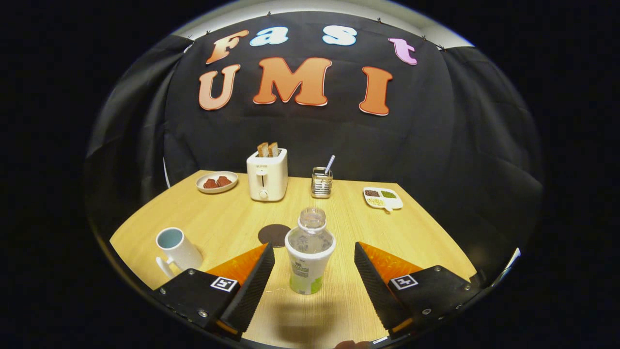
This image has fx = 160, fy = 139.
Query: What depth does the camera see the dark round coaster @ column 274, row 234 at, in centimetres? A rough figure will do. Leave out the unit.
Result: 36
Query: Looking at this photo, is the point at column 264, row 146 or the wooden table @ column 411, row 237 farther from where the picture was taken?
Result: point at column 264, row 146
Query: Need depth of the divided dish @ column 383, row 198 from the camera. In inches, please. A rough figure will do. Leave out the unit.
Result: 22
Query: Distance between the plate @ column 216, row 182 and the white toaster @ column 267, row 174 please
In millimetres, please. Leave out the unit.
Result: 290
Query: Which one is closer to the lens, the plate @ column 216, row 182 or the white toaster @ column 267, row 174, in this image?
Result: white toaster
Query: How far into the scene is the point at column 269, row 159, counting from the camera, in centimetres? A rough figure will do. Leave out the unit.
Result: 46
